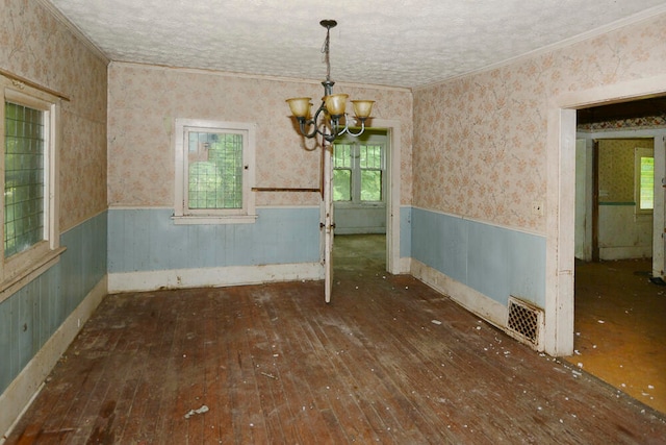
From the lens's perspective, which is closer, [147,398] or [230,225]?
[147,398]

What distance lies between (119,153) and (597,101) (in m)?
4.75

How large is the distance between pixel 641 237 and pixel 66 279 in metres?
8.58

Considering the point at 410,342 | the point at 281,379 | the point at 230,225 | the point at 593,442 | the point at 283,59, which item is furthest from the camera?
the point at 230,225

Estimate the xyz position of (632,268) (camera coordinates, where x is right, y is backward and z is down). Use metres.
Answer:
(4.66, -6.69, 0.71)

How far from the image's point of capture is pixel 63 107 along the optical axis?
3379 millimetres

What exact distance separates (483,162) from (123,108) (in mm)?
4055

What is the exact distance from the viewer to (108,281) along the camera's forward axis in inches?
197

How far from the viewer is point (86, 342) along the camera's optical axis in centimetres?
359

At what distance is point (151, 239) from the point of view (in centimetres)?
514

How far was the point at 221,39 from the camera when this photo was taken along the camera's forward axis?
3.75m

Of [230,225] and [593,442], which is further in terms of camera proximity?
[230,225]

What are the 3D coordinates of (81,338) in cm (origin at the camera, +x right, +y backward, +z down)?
(-215, -367, 99)

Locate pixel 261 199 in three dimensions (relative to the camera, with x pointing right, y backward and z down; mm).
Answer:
(-918, -5527, -295)

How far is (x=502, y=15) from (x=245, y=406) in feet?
10.3

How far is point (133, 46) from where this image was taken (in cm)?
409

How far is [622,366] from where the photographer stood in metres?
3.28

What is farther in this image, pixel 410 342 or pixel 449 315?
pixel 449 315

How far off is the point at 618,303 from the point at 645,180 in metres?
3.95

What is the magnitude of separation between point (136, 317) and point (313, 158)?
2844 millimetres

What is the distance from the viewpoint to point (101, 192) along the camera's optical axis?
15.3ft

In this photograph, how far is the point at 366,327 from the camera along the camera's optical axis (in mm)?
4055

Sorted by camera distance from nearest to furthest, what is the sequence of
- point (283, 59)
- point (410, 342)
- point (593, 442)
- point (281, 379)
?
point (593, 442) < point (281, 379) < point (410, 342) < point (283, 59)
